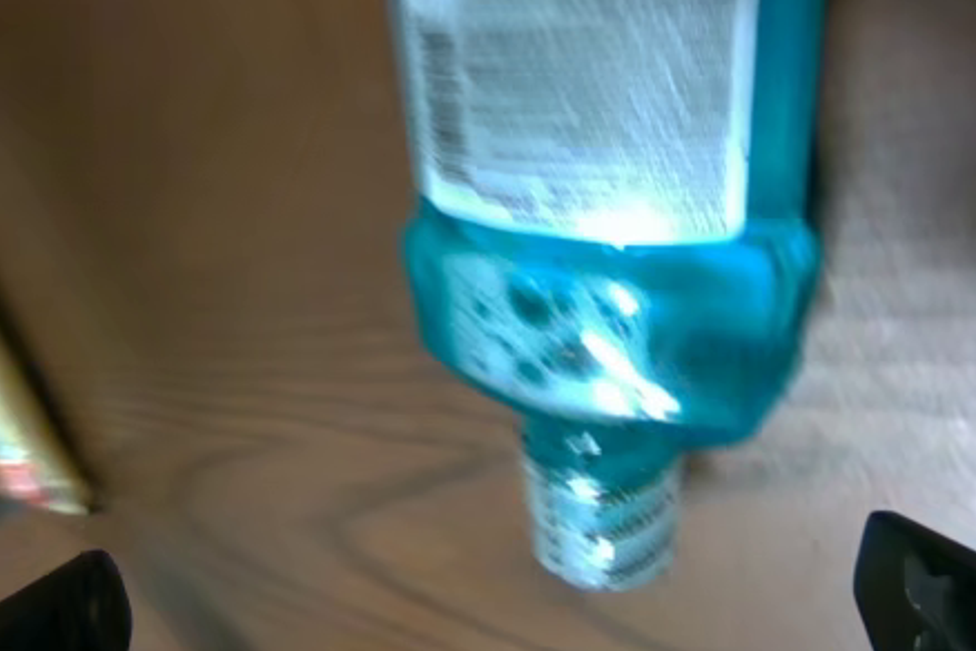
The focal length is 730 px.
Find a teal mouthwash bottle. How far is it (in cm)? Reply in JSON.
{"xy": [607, 52], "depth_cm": 9.9}
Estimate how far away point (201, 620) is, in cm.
39.8
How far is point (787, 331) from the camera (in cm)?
11.6
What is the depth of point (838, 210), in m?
0.124
